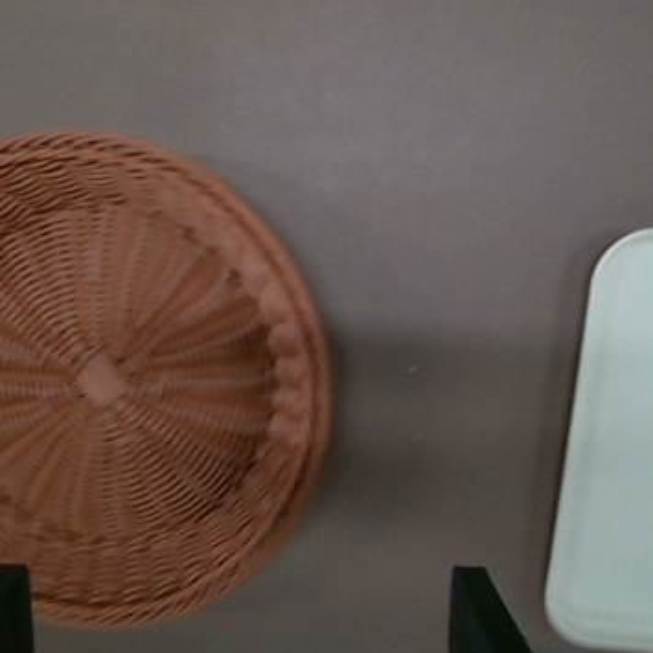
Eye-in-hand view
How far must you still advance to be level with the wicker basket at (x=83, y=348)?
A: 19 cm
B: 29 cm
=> B: 29 cm
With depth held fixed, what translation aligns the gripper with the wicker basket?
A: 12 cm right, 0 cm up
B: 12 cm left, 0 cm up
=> B: 12 cm left, 0 cm up
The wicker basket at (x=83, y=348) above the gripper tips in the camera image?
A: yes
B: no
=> A: yes
